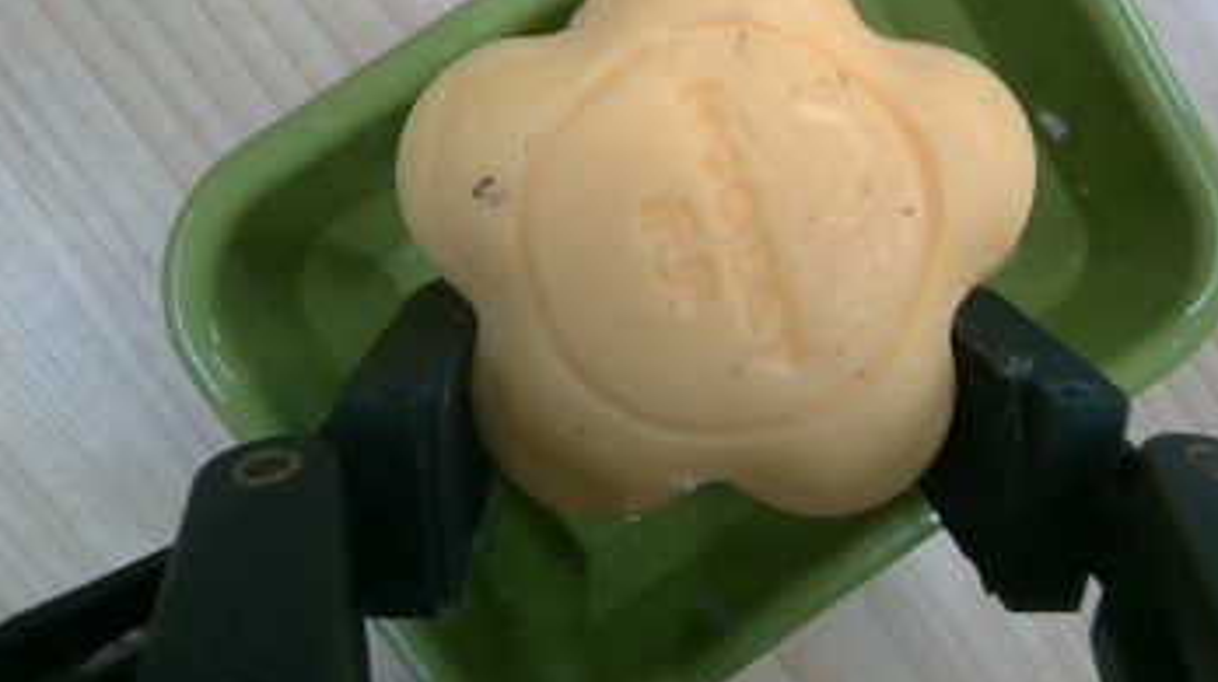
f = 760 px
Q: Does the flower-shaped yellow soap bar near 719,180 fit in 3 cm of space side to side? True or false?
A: False
